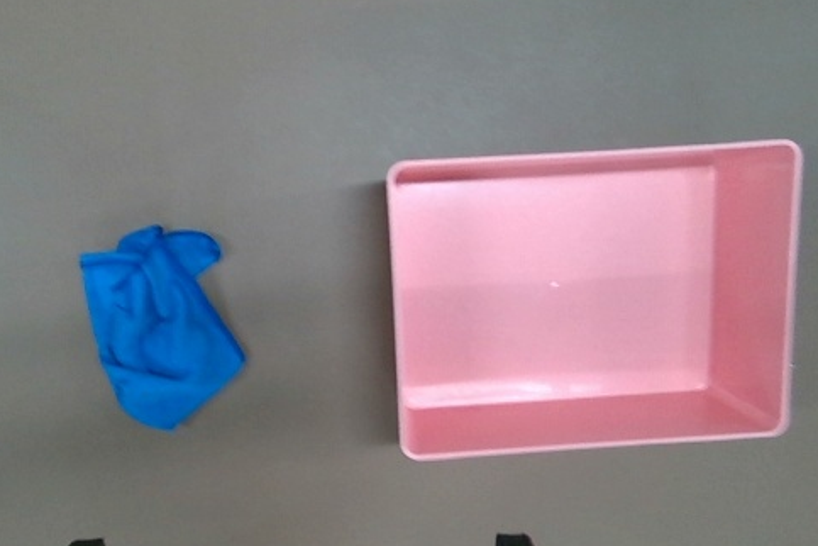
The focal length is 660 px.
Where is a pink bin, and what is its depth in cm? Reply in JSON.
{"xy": [588, 299], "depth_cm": 61.6}
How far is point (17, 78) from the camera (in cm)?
58.2
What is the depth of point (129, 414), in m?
0.638
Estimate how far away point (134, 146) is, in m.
0.595
